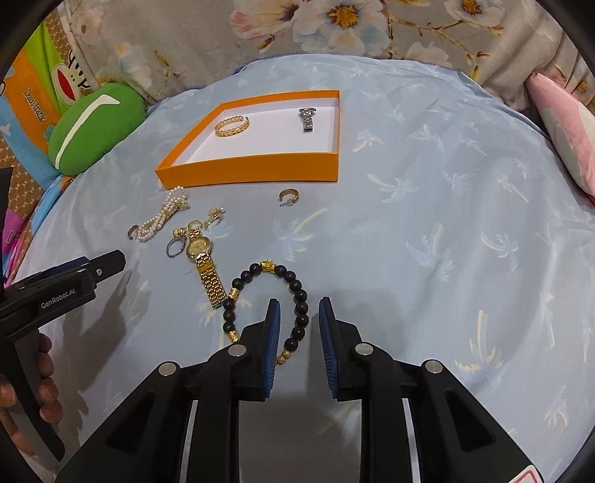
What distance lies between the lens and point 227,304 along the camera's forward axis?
144 mm

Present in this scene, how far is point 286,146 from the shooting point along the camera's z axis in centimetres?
25.5

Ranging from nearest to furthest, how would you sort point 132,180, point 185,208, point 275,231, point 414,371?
point 414,371 < point 275,231 < point 185,208 < point 132,180

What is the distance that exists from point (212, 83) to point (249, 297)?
0.623 meters

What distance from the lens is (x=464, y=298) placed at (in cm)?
12.5

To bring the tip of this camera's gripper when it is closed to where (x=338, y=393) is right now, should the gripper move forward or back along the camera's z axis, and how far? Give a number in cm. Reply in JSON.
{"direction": "back", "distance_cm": 6.4}

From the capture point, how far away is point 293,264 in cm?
16.1

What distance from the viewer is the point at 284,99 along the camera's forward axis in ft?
1.037

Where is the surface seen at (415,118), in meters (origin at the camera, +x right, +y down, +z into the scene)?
(0.170, -0.193, 0.266)

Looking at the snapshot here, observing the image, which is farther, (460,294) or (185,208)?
(185,208)

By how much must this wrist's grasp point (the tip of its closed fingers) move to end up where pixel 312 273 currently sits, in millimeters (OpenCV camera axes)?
(8, -21, 25)

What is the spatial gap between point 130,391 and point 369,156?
0.310 meters

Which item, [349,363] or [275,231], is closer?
[349,363]

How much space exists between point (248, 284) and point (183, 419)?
0.352ft

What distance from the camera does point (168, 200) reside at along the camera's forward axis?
0.208 meters

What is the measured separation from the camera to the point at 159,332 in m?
0.140

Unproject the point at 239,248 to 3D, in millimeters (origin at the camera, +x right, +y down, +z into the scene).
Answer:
(-46, -1, 175)

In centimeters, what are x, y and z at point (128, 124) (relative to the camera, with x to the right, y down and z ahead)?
(-48.2, -35.4, 44.2)

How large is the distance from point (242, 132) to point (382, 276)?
0.278 m

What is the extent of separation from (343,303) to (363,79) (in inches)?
16.82

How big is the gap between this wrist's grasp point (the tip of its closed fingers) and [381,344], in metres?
0.051

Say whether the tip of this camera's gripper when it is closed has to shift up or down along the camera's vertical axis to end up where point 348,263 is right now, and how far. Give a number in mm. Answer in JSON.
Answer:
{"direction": "up", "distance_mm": 28}

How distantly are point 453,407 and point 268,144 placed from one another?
29.5 centimetres

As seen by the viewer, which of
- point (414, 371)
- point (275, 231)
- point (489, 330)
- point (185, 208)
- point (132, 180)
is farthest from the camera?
point (132, 180)

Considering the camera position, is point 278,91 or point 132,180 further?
point 278,91

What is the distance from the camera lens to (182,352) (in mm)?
130

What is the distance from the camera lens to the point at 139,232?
0.197m
